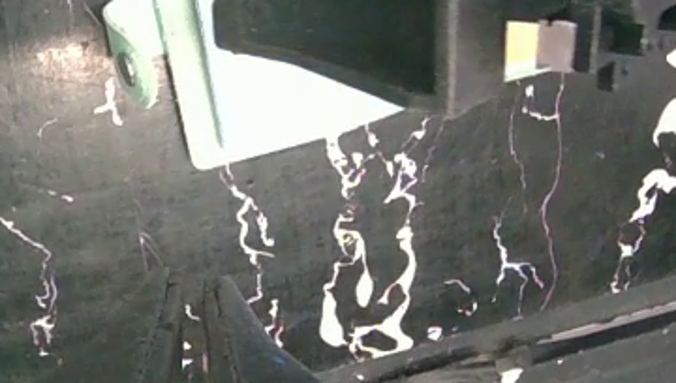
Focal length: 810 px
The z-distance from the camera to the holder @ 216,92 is 258 mm.
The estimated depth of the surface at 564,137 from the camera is 328 mm.
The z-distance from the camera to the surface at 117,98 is 254 mm.
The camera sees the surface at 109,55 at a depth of 247 mm.
